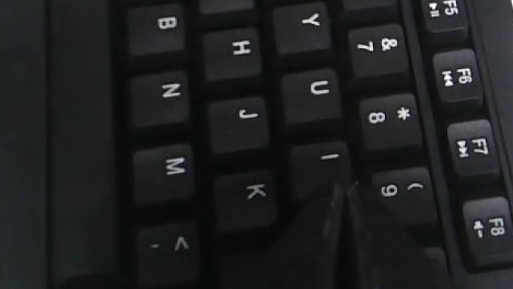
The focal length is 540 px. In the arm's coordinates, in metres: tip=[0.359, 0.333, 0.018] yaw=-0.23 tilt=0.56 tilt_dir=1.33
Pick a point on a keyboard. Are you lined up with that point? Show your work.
Keyboard: at (230, 56)
Going straight down, the gripper lands at: (342, 248)
Offset right in the image ≈ -0.031 m
Offset up in the image ≈ 0.047 m
Image right, in the arm's axes = (cos(yaw), sin(yaw)) = (cos(-0.23), sin(-0.23)) = (0.974, -0.228)
Image up, in the arm's axes = (-sin(yaw), cos(yaw)) = (0.228, 0.974)
Move = offset right × image right + offset up × image up = -0.031 × (0.974, -0.228) + 0.047 × (0.228, 0.974) = (-0.019, 0.053) m
Target = tip + move = (0.359, 0.333) + (-0.019, 0.053) = (0.340, 0.386) m
Distance to move = √((-0.019)² + 0.053²) = 0.056 m
Lined up (within 0.02 m)? 0.056 ≥ 0.02, so no
